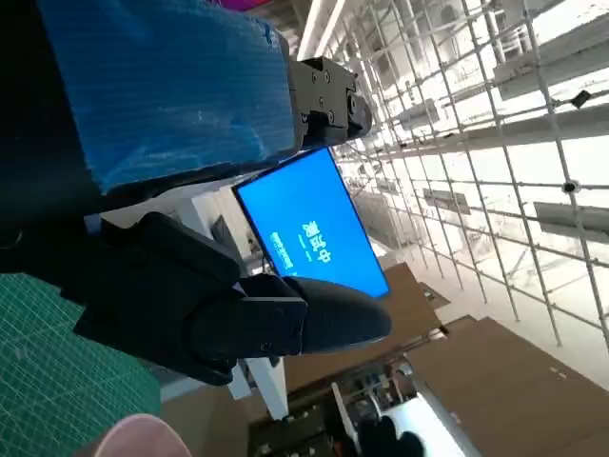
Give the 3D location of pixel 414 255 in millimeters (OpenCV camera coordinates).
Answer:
(1678, 373, 5641)

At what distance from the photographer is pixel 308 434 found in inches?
113.76

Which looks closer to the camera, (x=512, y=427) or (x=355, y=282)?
(x=355, y=282)

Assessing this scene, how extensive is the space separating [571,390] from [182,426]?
2.508 metres

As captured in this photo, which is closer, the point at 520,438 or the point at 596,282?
the point at 520,438

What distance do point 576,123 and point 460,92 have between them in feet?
4.200

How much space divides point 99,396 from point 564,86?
2.960 meters

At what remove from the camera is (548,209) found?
2.926 m

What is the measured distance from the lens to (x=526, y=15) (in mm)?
2370

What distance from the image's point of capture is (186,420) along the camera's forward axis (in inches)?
82.11

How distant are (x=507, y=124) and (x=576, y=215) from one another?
2.792ft

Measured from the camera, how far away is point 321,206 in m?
1.257

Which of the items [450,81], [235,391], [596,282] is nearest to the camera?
[235,391]

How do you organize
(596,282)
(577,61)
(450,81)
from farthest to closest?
(450,81), (596,282), (577,61)

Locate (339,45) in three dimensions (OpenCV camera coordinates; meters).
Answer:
(0.542, -2.809, 5.616)

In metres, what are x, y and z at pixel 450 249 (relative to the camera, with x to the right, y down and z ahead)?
(1.846, 0.238, 4.670)

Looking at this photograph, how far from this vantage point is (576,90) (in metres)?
2.314

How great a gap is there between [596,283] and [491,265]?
4.189 ft

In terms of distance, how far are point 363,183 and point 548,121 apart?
3.446 meters

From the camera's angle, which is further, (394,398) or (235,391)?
(394,398)

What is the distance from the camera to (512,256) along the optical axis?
12.220ft

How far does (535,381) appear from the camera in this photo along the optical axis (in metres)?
2.650

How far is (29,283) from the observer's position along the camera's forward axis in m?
0.369
